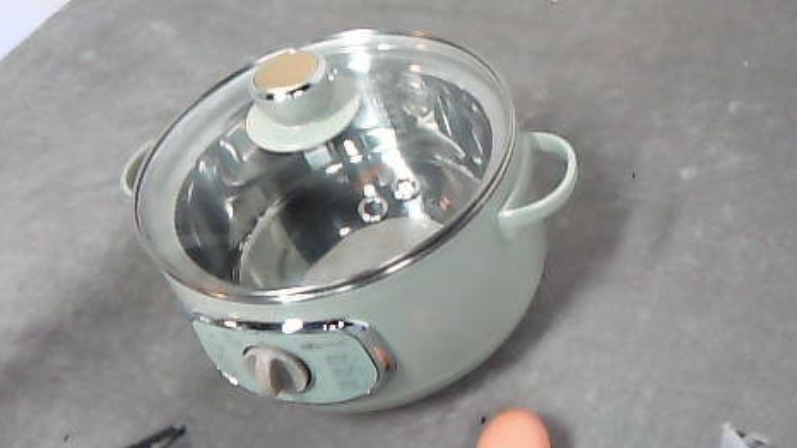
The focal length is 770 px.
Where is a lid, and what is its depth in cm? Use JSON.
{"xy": [336, 156], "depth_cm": 54.1}
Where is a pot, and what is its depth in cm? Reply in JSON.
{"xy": [341, 214], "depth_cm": 56.5}
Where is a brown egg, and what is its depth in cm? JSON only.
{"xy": [515, 445], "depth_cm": 43.3}
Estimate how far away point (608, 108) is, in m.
0.652
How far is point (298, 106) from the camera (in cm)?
43.1
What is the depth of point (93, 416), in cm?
54.8
